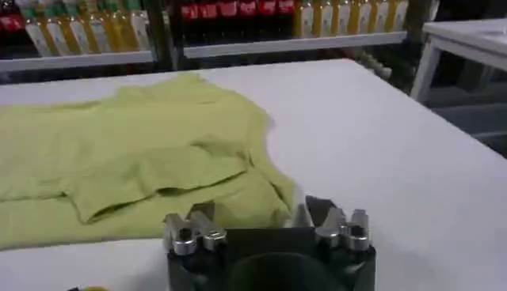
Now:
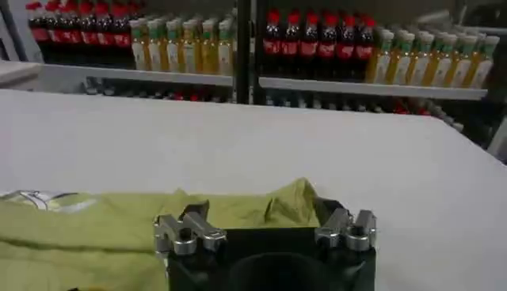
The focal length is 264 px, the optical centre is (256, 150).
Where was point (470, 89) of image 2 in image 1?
[392, 32]
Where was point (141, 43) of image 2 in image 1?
[37, 24]
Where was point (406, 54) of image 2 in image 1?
[328, 3]
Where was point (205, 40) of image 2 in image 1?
[114, 13]
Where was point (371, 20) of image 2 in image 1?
out of view
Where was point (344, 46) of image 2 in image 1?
[266, 2]
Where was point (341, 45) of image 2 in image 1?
[262, 1]
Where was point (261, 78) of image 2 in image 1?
[185, 49]
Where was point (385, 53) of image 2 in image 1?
[308, 5]
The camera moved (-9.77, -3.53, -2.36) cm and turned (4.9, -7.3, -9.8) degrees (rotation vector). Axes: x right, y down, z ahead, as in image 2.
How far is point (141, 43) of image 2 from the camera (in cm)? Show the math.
Same point in image 1: (37, 24)
Lens distortion: small
Without the rotation = (37, 24) rotated by (-4.9, 7.3, 9.8) degrees = (114, 32)
Disparity in x = 114 - 141 = -27 px
Pixels from centre = 114 - 256 = -142 px
Depth = (focal length * move right - pixels from centre * move ahead) / disparity = (264 * (-9.77) - (-142) * (-2.36)) / (-27) = (-2579.28 - 335.12) / (-27) = -2914.4 / (-27) = 107.9 cm
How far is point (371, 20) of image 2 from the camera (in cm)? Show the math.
Same point in image 1: out of view, so can't triangulate
Depth by eye ≈ 97.5 cm
